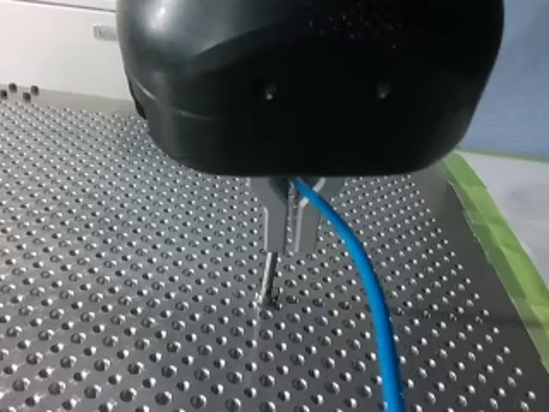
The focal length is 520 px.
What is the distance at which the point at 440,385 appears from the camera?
1.102 feet

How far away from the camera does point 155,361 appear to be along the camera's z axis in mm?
320

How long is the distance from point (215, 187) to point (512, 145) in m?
0.57

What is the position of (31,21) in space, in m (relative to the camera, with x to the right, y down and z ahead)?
(-0.513, -0.389, 1.095)

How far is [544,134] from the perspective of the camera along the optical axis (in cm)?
88.5

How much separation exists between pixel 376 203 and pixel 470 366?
8.86 inches

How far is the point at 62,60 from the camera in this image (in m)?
1.13

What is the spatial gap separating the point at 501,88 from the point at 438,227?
1.792 ft

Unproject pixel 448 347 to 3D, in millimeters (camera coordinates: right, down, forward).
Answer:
(121, 99, 369)

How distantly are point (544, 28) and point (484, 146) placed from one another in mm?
329

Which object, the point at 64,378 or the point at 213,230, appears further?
the point at 213,230

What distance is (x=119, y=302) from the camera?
1.178 ft

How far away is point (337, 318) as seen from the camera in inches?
14.80

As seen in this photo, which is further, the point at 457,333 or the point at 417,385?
the point at 457,333

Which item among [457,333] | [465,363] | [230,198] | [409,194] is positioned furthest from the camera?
[409,194]

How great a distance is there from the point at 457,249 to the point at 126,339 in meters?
0.31

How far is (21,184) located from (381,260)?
1.101ft

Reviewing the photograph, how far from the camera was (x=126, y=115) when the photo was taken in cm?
66.3

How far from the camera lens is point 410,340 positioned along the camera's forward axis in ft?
1.21

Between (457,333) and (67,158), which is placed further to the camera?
(67,158)

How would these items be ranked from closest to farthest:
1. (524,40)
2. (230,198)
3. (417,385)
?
(417,385)
(230,198)
(524,40)

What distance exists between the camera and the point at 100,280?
37.6 cm

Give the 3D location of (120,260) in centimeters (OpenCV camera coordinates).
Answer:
(-11.9, 4.2, 39.9)
